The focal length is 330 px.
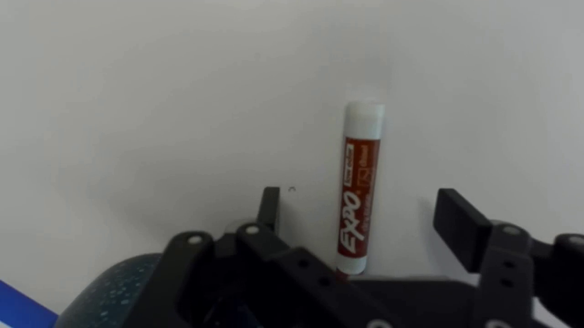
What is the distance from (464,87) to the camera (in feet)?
0.57

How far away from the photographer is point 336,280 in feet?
0.28

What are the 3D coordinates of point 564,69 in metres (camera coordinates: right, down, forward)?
(0.141, -0.050, 0.175)

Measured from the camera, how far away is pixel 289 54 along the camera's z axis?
6.52 inches

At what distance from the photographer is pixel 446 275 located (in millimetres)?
203

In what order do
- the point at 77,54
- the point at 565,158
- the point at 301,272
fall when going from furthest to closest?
1. the point at 565,158
2. the point at 77,54
3. the point at 301,272

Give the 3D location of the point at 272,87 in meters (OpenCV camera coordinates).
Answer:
(-0.011, -0.039, 0.169)

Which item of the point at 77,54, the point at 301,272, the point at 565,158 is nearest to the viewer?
the point at 301,272

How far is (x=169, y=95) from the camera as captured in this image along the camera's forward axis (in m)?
0.17

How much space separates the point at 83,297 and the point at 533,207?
23.7 centimetres

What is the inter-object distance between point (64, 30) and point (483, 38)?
20.3 cm

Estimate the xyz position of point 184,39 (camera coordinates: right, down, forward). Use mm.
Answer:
(-53, -61, 161)

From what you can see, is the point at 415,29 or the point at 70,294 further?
the point at 70,294

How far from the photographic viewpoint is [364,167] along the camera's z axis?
0.559ft

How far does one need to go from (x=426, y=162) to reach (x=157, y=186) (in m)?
0.15

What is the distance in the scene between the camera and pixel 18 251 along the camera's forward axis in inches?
7.23

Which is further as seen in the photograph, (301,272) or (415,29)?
(415,29)

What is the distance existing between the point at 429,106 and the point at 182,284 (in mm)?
147

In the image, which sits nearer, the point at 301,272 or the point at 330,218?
the point at 301,272

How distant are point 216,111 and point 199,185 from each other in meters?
0.04

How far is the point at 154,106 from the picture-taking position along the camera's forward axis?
0.17m

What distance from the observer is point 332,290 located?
0.08 m

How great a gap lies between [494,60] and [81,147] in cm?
21.6
